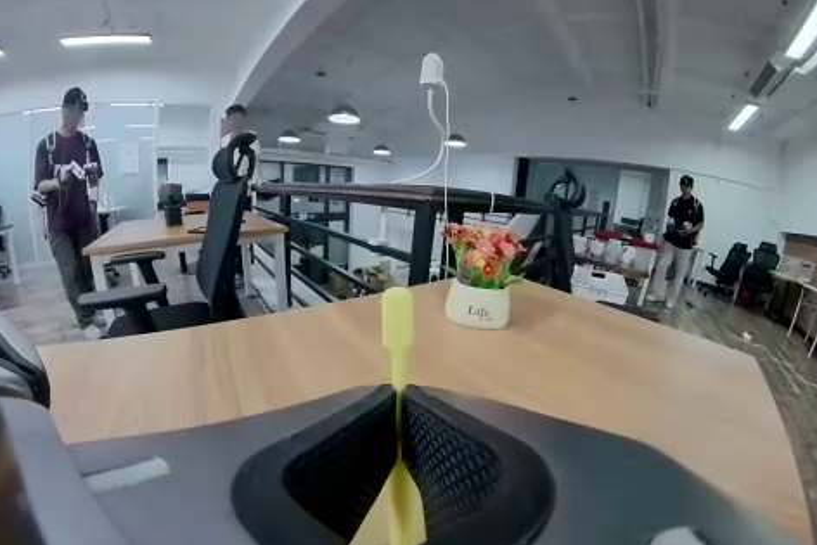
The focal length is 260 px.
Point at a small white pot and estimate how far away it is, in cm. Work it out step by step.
Position in the image: (473, 307)
Opposite edges: (447, 300), (507, 312)
Apparent size = √((507 − 447)² + (312 − 300)²) = 61 px
Actual size ≈ 11.2 cm
Depth = focal length × actual size / apparent size = 260 × 11.2 / 61 = 47.7 cm
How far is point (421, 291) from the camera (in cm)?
63.0
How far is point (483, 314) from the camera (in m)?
0.453
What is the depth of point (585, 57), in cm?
297.5
